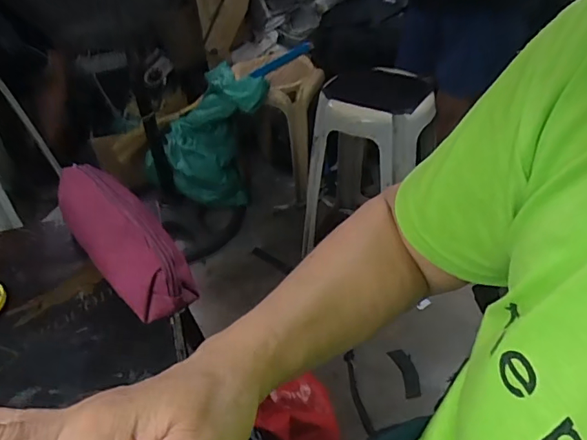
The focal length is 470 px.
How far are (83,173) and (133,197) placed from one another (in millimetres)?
66

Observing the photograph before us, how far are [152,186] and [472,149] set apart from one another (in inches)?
62.90

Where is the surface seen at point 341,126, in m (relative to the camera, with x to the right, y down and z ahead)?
(0.115, -0.225, 1.127)

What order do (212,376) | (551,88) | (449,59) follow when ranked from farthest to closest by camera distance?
(449,59), (212,376), (551,88)

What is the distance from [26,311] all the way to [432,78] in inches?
43.72

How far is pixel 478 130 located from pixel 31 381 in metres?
0.40

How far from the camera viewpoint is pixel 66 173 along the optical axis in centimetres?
53.8

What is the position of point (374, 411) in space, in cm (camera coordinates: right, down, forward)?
(19.5, 46.0, 112.6)

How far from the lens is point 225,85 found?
1.41 metres

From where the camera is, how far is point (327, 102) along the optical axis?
1142 mm

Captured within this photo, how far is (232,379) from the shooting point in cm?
23.1

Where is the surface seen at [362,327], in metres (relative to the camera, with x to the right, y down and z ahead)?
(0.048, 0.074, 0.323)

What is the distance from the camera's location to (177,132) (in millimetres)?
1579

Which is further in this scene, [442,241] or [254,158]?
[254,158]

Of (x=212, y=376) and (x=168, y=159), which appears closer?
(x=212, y=376)

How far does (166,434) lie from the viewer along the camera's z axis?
197 mm

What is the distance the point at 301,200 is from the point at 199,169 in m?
0.38

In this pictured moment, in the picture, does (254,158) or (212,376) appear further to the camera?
(254,158)

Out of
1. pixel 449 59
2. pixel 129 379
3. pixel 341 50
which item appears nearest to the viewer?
pixel 129 379

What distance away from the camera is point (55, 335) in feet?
1.45

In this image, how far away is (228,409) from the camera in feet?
0.71

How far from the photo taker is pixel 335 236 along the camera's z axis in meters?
0.35

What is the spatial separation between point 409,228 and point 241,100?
110.8 cm
